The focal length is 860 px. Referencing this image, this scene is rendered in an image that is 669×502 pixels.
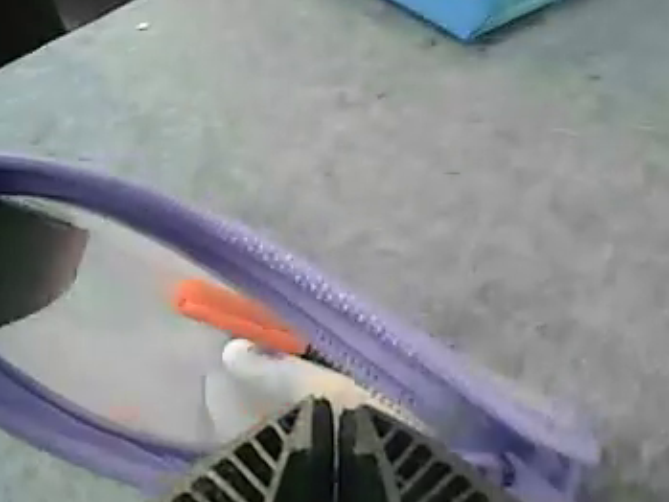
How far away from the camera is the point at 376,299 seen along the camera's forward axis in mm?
371

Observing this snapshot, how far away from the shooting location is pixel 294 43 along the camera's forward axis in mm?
535

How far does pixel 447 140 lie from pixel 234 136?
0.388ft

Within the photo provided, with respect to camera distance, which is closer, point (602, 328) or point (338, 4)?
point (602, 328)

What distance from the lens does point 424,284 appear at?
37.1 centimetres

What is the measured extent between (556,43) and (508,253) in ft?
0.546

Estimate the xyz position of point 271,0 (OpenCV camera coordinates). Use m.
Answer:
(-0.041, -0.164, 0.578)

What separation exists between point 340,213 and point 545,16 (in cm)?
19.0

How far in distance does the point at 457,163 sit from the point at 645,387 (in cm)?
15.6

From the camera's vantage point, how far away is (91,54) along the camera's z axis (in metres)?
0.574

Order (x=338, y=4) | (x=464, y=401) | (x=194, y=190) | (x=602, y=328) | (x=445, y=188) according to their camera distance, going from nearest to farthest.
(x=464, y=401) → (x=602, y=328) → (x=445, y=188) → (x=194, y=190) → (x=338, y=4)

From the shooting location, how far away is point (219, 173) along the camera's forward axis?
1.498 feet

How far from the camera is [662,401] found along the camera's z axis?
1.003 ft

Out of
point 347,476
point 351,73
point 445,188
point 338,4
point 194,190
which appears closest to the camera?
point 347,476

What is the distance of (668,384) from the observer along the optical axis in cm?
31.1

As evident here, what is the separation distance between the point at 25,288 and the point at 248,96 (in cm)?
36.3

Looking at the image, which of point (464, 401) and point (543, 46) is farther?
point (543, 46)

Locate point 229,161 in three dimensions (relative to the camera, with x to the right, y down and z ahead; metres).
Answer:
(-0.055, -0.047, 0.462)

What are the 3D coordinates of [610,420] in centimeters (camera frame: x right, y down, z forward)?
(10.0, 6.1, 30.5)

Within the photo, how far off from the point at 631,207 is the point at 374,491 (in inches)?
11.66

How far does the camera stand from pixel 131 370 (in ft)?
1.220

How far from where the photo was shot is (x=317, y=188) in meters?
0.431

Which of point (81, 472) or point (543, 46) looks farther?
point (543, 46)
